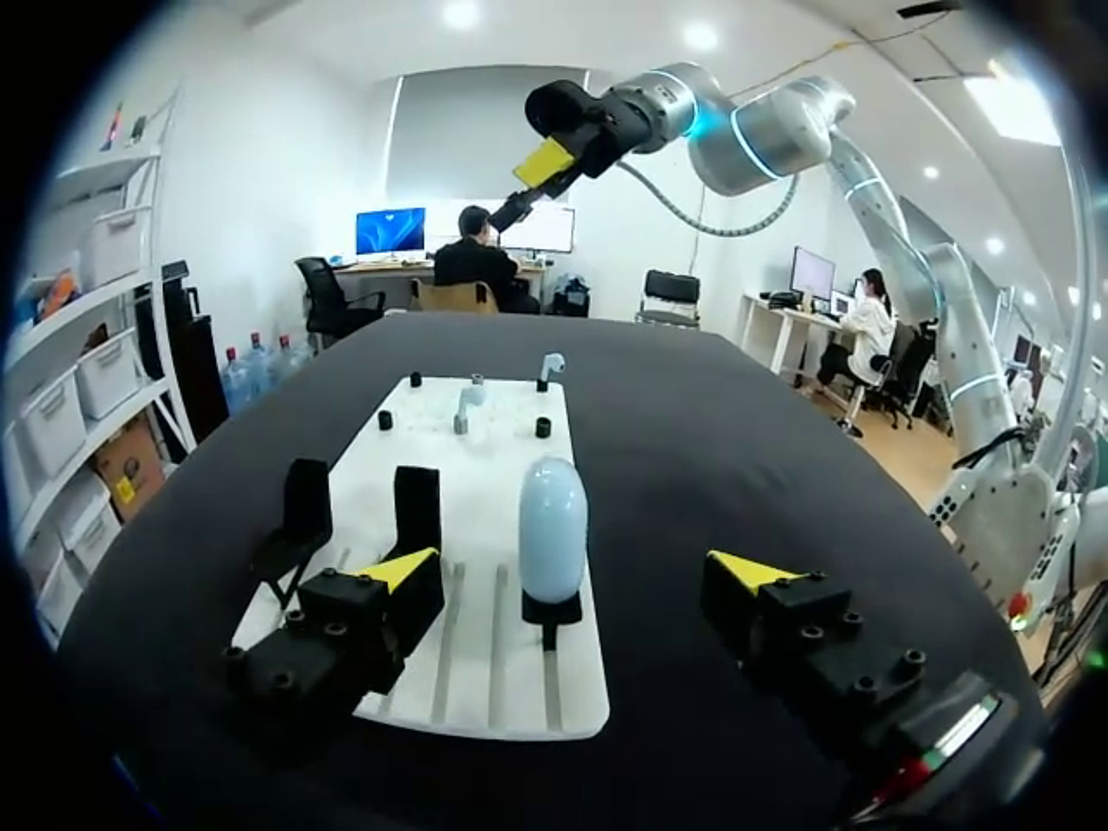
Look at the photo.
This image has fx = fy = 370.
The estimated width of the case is 0.02 m.
